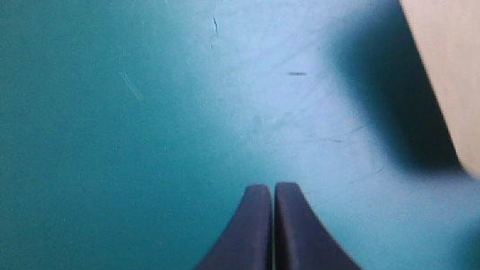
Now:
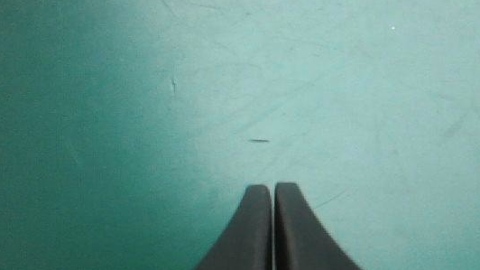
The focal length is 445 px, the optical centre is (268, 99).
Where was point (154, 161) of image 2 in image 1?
[202, 93]
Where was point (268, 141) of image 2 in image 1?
[305, 73]
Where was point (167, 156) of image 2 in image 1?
[213, 89]
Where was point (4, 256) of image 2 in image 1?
[77, 176]
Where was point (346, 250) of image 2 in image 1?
[379, 170]
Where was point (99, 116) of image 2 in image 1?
[151, 54]
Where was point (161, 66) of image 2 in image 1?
[203, 6]
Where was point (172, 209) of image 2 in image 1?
[220, 135]
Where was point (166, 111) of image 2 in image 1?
[210, 48]
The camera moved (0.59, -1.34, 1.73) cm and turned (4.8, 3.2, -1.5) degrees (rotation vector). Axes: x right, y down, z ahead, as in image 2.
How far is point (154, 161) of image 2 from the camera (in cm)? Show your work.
In image 1: (202, 93)
Lens distortion: small
Without the rotation = (202, 93) rotated by (-4.8, -3.2, 1.5) degrees = (176, 128)
Shift in y = 128 - 161 = -33 px
Pixels from centre = 128 - 99 = 29 px
Depth = (focal length · move down - pixels from centre · move ahead) / shift = (445 · (-1.34) - 29 · 1.73) / (-33) = (-596.3 - 50.17) / (-33) = -646.47 / (-33) = 19.6 cm
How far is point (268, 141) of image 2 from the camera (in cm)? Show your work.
In image 1: (305, 73)
Lens distortion: small
Without the rotation = (305, 73) rotated by (-4.8, -3.2, 1.5) degrees = (280, 111)
Shift in y = 111 - 141 = -30 px
Pixels from centre = 111 - 99 = 12 px
Depth = (focal length · move down - pixels from centre · move ahead) / shift = (445 · (-1.34) - 12 · 1.73) / (-30) = (-596.3 - 20.76) / (-30) = -617.06 / (-30) = 20.6 cm
